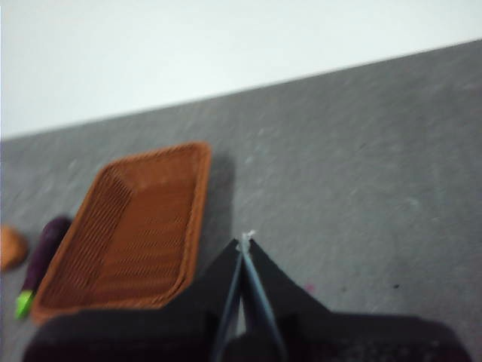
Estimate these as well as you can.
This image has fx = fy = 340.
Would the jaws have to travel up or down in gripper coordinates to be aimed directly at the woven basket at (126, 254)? Down.
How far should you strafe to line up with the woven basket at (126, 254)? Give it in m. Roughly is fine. 0.17 m to the left.
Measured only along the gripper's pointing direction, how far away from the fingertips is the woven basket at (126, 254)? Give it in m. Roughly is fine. 0.30 m.
